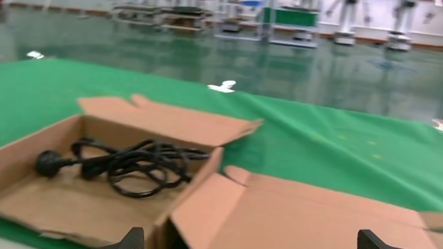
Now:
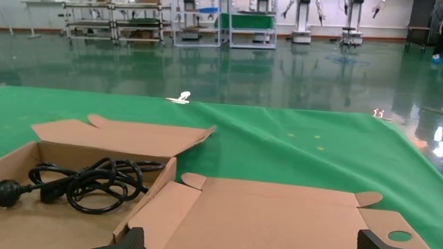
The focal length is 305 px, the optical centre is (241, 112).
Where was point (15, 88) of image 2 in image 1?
[64, 61]
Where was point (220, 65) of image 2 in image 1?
[258, 59]
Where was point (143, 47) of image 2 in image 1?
[184, 35]
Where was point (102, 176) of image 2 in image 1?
[144, 158]
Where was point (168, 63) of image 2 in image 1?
[207, 53]
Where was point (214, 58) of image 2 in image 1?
[252, 52]
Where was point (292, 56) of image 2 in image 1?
[333, 56]
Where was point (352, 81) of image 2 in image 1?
[394, 88]
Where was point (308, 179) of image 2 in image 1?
[363, 188]
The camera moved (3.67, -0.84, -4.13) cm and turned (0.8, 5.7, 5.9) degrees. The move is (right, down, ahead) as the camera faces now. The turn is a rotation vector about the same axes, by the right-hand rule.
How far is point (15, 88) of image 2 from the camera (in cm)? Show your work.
In image 1: (64, 61)
Lens distortion: small
Corrected for the turn = (64, 61) rotated by (-0.8, -5.7, -5.9) degrees = (17, 83)
Parallax in y = 83 - 88 = -5 px, too small to triangulate
Depth ≈ 93.3 cm
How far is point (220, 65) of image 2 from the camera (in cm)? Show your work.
In image 1: (258, 59)
Lens distortion: small
Corrected for the turn = (258, 59) rotated by (-0.8, -5.7, -5.9) degrees = (222, 63)
Parallax in x = 222 - 220 = 2 px, too small to triangulate
Depth ≈ 407.2 cm
